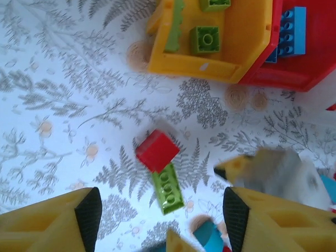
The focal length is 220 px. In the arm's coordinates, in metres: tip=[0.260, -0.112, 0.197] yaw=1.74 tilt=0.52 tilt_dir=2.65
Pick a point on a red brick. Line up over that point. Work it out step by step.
Red brick: at (157, 149)
Spot straight below the gripper: (111, 139)
Offset right in the image ≈ 0.049 m
Offset up in the image ≈ -0.010 m
Image right, in the arm's axes = (cos(yaw), sin(yaw)) = (cos(1.74), sin(1.74)) = (-0.168, 0.986)
Image up, in the arm's axes = (-sin(yaw), cos(yaw)) = (-0.986, -0.168)
Move = offset right · image right + offset up · image up = 0.049 · (-0.168, 0.986) + (-0.010) · (-0.986, -0.168) = (0.002, 0.050) m
Goal = tip + move = (0.260, -0.112) + (0.002, 0.050) = (0.262, -0.062) m
Length of the move = √(0.002² + 0.050²) = 0.050 m
Lined up already (within 0.02 m)? 0.050 ≥ 0.02, so no
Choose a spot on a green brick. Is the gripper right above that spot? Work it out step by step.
Green brick: at (168, 187)
Spot straight below the gripper: (111, 139)
Offset right in the image ≈ 0.070 m
Offset up in the image ≈ -0.067 m
Image right, in the arm's axes = (cos(yaw), sin(yaw)) = (cos(1.74), sin(1.74)) = (-0.168, 0.986)
Image up, in the arm's axes = (-sin(yaw), cos(yaw)) = (-0.986, -0.168)
Move = offset right · image right + offset up · image up = 0.070 · (-0.168, 0.986) + (-0.067) · (-0.986, -0.168) = (0.054, 0.080) m
Goal = tip + move = (0.260, -0.112) + (0.054, 0.080) = (0.314, -0.032) m
Length of the move = √(0.054² + 0.080²) = 0.097 m
Lined up (within 0.02 m)? 0.097 ≥ 0.02, so no
